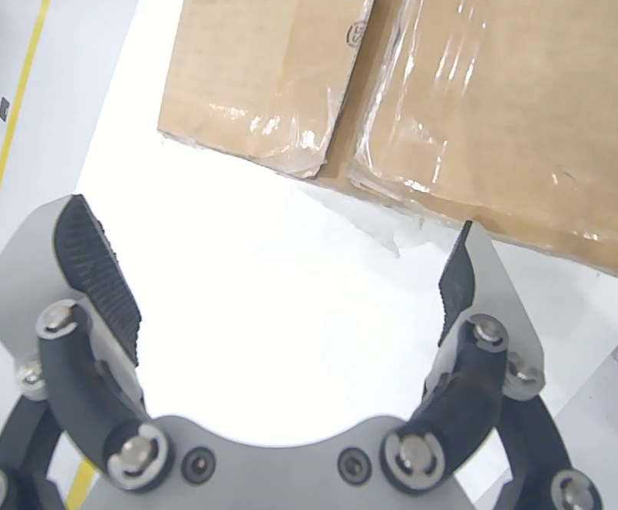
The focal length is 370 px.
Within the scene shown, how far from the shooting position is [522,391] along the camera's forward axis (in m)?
0.084

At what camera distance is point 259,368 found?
1.266 feet

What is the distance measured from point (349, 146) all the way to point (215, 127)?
0.239 feet

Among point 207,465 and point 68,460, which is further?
point 68,460

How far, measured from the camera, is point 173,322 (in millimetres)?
438

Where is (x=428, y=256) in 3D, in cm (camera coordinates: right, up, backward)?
(9.4, 0.0, -29.9)

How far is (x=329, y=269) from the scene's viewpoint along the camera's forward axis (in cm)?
34.0

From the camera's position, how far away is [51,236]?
8.5cm

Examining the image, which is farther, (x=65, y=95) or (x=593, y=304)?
(x=65, y=95)

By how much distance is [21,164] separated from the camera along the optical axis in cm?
171.5

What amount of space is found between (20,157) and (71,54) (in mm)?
633

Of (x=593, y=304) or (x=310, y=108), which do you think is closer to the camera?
(x=310, y=108)

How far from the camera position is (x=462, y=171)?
0.124 m

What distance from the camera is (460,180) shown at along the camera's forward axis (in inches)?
4.88

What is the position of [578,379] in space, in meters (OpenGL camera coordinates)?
(0.182, -0.084, -0.264)

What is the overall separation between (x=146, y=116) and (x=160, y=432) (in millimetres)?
452

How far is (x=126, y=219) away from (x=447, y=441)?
1.569ft
